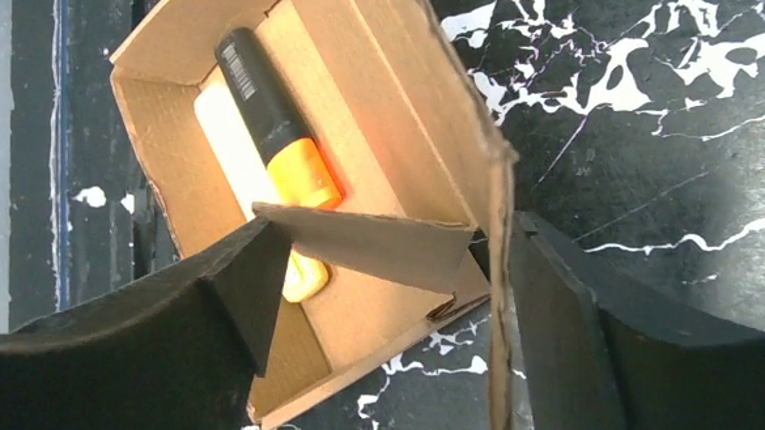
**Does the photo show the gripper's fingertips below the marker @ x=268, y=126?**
yes

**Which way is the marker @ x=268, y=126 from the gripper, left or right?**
left

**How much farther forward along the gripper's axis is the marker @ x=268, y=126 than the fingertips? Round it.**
10 centimetres

